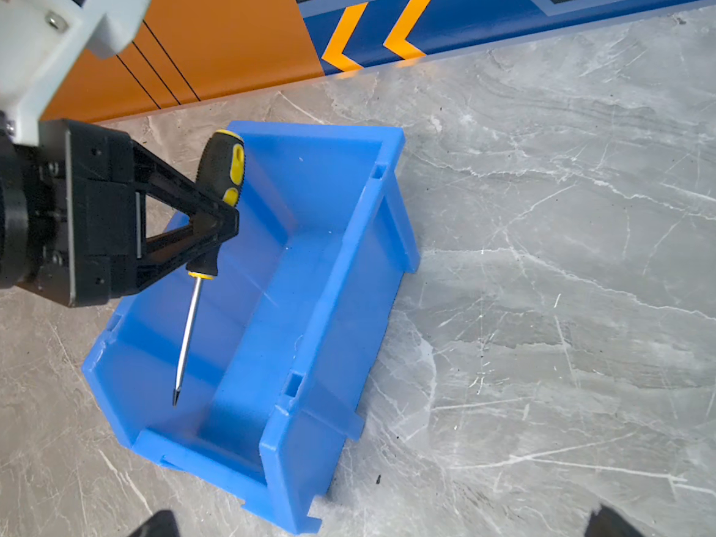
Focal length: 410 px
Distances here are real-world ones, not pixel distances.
How much is the distance from the point at (634, 379) to the point at (326, 241)? Roughly is fine. Tell me briefly. ~27 cm
Not the pixel distance, the real one: how far is the point at (672, 146) from the point at (641, 158)? Roughly is fine. Tell me briefly. Straight line: 3 cm.
Tell me how far it is between the point at (362, 455) and the point at (104, 19). Roughly is fine. Tell me briefly. Roughly 28 cm in a straight line.
How far does the point at (641, 158) lie from the point of view of this shot? Roughly is fine. Tell me briefly. 34 cm.
How far back from the lens is the point at (672, 146)? Roughly is fine. Tell me briefly. 33 cm.
